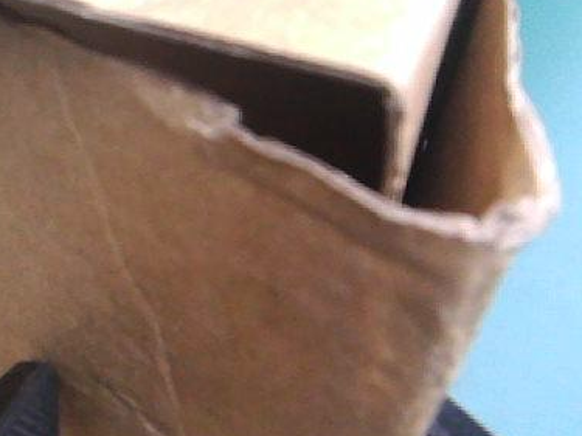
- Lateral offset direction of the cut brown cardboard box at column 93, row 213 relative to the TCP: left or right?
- Left, judging by the image.
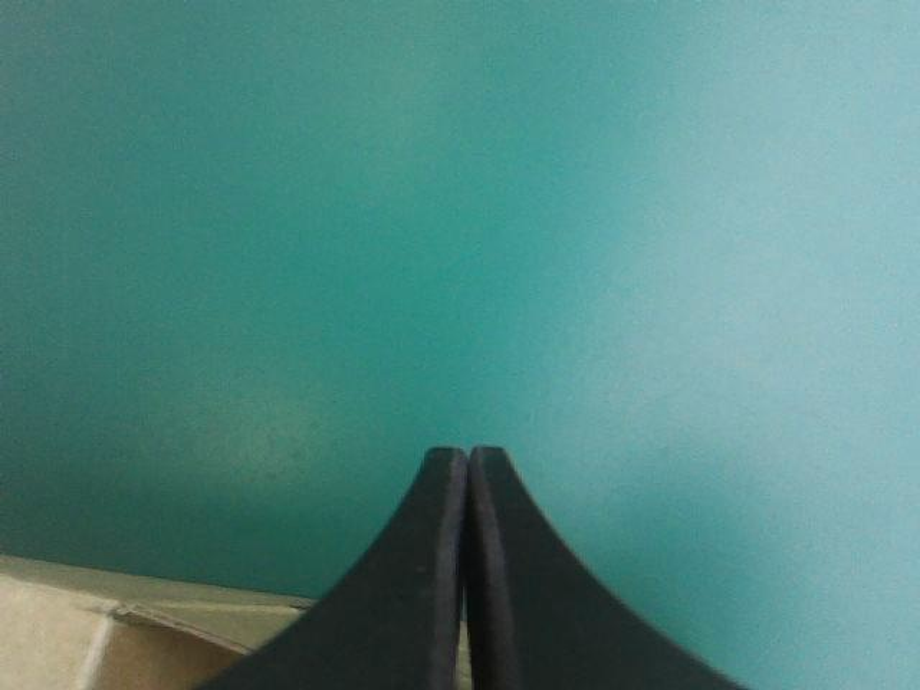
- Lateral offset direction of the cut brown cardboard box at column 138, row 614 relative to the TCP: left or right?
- Left, judging by the image.
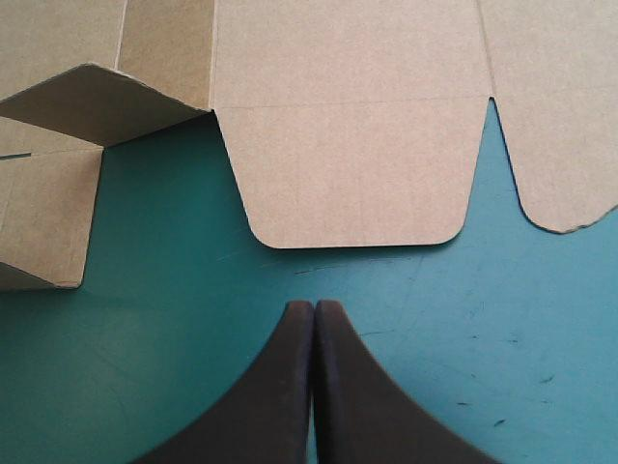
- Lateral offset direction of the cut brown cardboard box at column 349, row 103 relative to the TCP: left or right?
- Right, judging by the image.
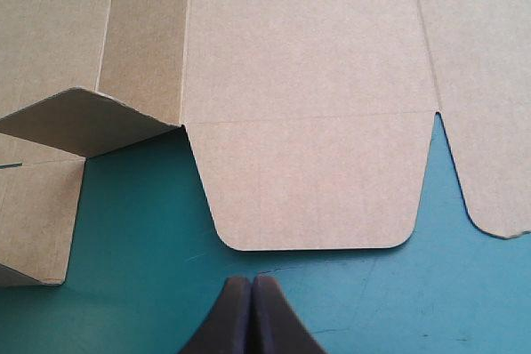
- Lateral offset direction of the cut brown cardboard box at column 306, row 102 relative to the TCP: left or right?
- Right, judging by the image.
